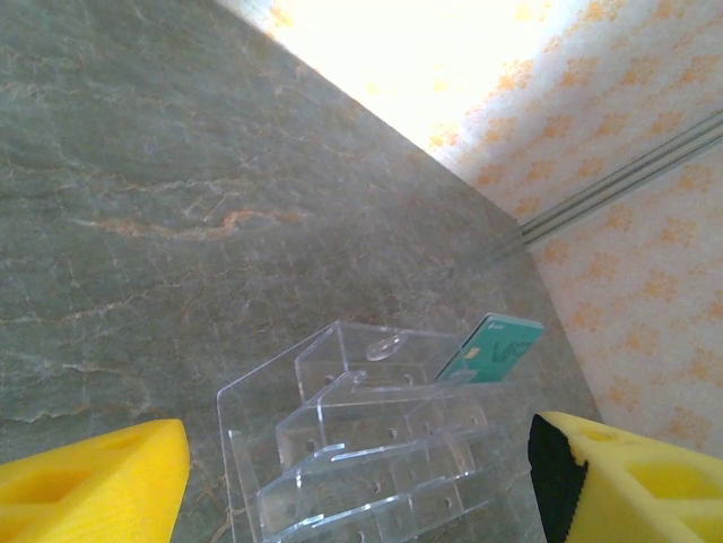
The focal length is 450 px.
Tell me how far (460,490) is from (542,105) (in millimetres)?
549

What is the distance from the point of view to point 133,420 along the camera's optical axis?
20.5 cm

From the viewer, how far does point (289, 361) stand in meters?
0.288

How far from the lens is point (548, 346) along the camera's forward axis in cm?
66.3

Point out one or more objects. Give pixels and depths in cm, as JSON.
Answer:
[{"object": "teal credit card", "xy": [491, 348], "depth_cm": 27.3}]

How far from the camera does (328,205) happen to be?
411mm

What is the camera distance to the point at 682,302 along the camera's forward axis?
695mm

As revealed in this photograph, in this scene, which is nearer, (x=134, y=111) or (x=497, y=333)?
(x=497, y=333)

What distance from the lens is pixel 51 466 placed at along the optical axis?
0.238ft

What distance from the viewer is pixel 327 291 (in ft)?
1.153

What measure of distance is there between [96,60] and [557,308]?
802 millimetres

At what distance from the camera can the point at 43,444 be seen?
17.7 cm

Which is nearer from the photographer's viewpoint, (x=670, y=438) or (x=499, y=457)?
(x=499, y=457)

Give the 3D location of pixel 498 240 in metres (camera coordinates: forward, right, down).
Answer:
(0.737, 0.237, -0.053)

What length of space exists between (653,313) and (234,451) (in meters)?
0.735

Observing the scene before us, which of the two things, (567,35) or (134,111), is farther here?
(567,35)

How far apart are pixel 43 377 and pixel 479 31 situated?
0.562 metres

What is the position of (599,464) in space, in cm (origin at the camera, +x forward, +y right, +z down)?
(6.7, 3.7, 2.9)
